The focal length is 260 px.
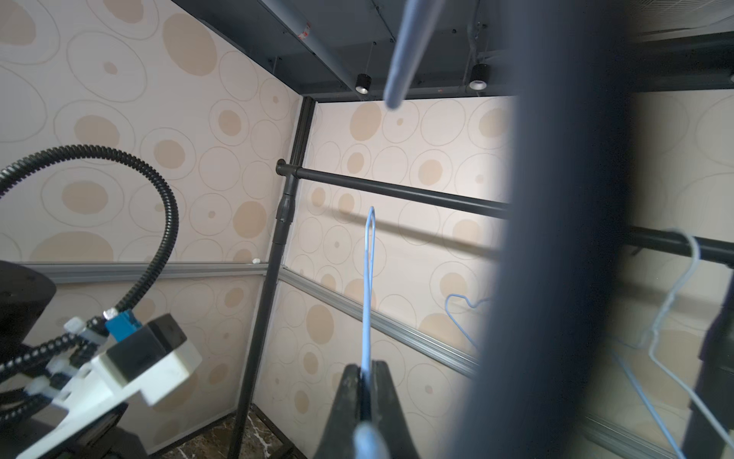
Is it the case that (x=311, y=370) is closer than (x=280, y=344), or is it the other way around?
(x=311, y=370)

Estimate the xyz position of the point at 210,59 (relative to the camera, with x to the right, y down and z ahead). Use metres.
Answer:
(-0.356, -0.360, 0.585)

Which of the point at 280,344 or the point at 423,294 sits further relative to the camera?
the point at 280,344

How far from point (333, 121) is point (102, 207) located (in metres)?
0.564

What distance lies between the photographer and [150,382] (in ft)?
0.551

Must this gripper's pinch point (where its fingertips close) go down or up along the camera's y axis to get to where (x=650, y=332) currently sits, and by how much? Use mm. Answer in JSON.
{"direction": "down", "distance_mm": 101}

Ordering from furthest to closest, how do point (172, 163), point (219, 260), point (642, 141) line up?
point (219, 260) → point (172, 163) → point (642, 141)

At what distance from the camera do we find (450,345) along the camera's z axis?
552 millimetres

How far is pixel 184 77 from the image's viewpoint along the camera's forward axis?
0.551m

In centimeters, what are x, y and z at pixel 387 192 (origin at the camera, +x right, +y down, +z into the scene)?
(3.3, -5.0, 38.8)

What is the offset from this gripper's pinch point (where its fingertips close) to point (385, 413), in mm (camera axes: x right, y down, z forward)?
(5, -5, -28)

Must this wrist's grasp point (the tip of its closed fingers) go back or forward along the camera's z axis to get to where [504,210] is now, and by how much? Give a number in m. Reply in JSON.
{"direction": "forward", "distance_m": 0.214}

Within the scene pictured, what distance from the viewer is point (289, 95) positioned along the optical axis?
777 millimetres

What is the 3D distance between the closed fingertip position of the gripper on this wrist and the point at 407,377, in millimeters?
587

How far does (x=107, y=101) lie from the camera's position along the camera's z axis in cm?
46.6

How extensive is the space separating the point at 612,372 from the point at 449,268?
0.296 m

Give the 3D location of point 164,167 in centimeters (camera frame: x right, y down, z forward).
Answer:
(-43.9, -12.3, 55.6)

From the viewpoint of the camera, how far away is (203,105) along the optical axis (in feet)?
1.944

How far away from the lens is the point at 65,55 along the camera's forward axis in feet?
1.365

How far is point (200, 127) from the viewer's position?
1.962ft

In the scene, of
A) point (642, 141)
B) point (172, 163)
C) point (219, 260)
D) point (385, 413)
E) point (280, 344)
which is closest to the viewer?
point (385, 413)

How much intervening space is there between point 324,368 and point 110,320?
0.633 meters

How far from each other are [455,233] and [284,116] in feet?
1.947

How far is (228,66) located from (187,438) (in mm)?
906

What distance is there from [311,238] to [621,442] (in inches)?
28.93

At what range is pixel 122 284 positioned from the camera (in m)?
0.539
